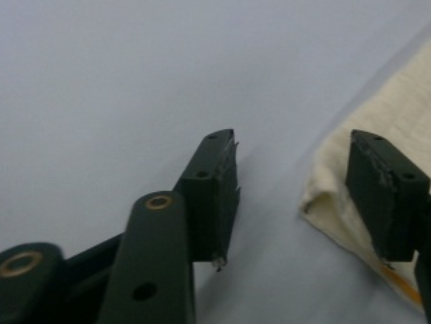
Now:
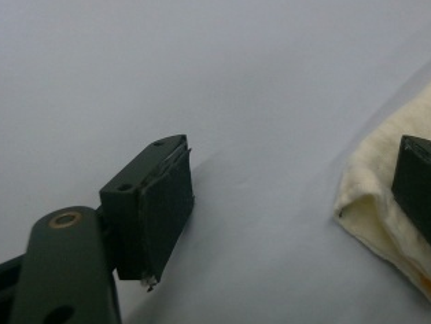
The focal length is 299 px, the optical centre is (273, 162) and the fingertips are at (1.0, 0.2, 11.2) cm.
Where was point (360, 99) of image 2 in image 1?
[331, 95]
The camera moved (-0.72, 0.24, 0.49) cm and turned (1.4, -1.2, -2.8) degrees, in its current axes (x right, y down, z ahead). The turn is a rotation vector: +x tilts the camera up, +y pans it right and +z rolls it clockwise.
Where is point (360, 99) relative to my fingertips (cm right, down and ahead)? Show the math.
Same point in image 1: (331, 95)
Lens distortion: small
Without the rotation = (331, 95) rotated by (-1.4, 1.2, 2.8) degrees = (340, 105)
Shift in x = 340 - 360 = -20 px
Pixels from centre = 340 - 273 = 67 px
Depth = (focal length * move right - pixels from centre * move ahead) / shift = (299 * (-0.72) - 67 * 0.49) / (-20) = (-215.28 - 32.83) / (-20) = -248.11 / (-20) = 12.4 cm
Right of the camera = (x - centre x) * depth / focal length = (360 - 273) * 12.4 / 299 = 3.6 cm
Down from the camera = (y - centre y) * depth / focal length = (99 - 162) * 12.4 / 299 = -2.6 cm
From the fingertips = (right, down, depth) - fingertips = (3.6, -2.6, 12.4) - (1.0, 0.2, 11.2) = (2.6, -2.8, 1.2) cm
Would the fingertips close on that exact spot? no
